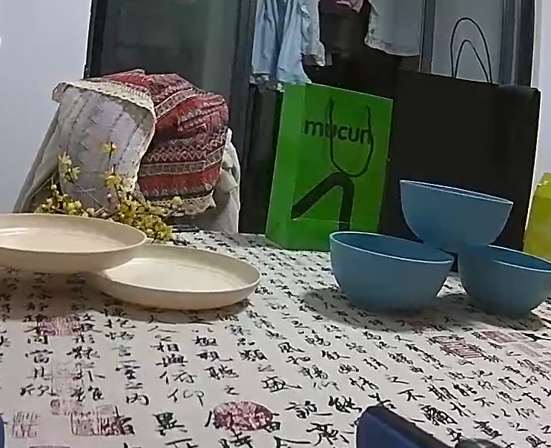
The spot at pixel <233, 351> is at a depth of 0.46 metres.
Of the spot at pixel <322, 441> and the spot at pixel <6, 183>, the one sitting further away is the spot at pixel <6, 183>.
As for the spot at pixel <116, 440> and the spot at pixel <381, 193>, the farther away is the spot at pixel <381, 193>.
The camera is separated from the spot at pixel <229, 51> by 2.39 metres.
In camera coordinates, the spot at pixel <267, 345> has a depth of 0.48 metres.
